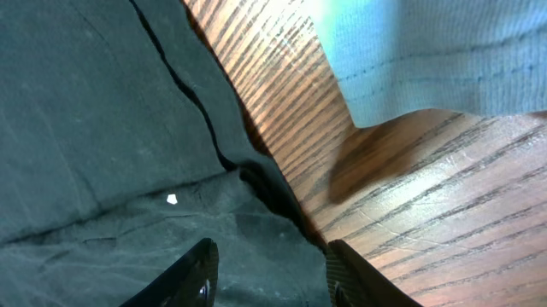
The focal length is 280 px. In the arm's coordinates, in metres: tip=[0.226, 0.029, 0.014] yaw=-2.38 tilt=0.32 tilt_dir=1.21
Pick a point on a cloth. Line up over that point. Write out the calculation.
Cloth: pixel (449, 55)
Going straight down, the gripper lands at: (287, 207)
Offset right in the picture ≈ 0.037 m
Offset up in the picture ≈ 0.065 m
Picture right, in the arm's axes = (cos(yaw), sin(yaw)) = (cos(-2.38), sin(-2.38)) = (-0.724, -0.690)
Picture up, in the arm's axes = (-sin(yaw), cos(yaw)) = (0.690, -0.724)
Move = offset right × picture right + offset up × picture up = 0.037 × (-0.724, -0.690) + 0.065 × (0.690, -0.724) = (0.018, -0.073) m
Target = tip + move = (0.226, 0.029) + (0.018, -0.073) = (0.244, -0.044) m
Length of the move = √(0.018² + (-0.073)²) = 0.075 m
Lined up before the move (within 0.02 m)? 0.075 ≥ 0.02, so no
